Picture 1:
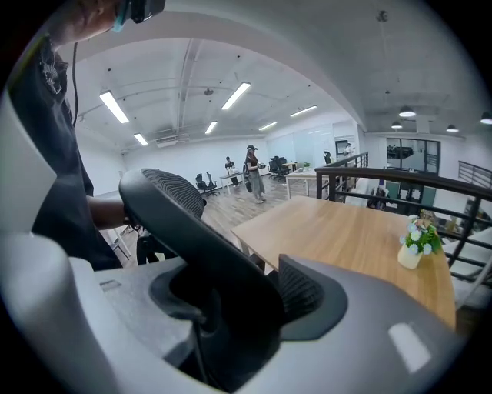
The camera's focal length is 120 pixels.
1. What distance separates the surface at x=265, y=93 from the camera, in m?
Somewhere near 3.40 metres.
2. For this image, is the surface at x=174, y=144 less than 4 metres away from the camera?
no
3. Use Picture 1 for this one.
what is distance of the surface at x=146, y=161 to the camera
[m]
I'd estimate 4.48 metres.
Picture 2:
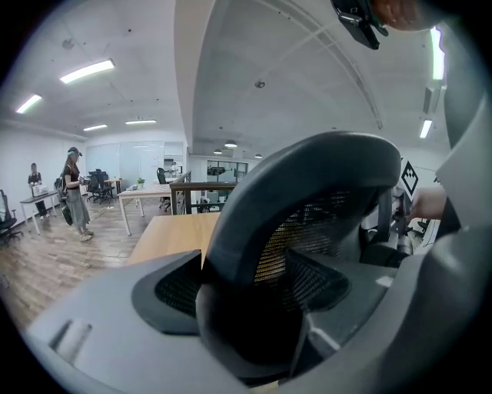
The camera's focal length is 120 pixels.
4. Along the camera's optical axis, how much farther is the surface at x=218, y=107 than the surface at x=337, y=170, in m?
The gap is 3.20 metres.
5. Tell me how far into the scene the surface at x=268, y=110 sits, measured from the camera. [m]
It's 3.53 metres away.
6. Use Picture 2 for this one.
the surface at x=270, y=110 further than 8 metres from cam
no
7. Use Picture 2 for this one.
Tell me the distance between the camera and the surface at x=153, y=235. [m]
0.62 metres from the camera.
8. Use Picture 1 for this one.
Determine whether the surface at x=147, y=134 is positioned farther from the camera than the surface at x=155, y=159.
no
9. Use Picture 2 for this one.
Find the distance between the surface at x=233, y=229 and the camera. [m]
The depth is 0.10 metres.
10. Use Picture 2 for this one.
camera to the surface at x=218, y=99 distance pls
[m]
Roughly 2.88 metres from the viewpoint.
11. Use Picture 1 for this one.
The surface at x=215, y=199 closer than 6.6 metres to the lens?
yes
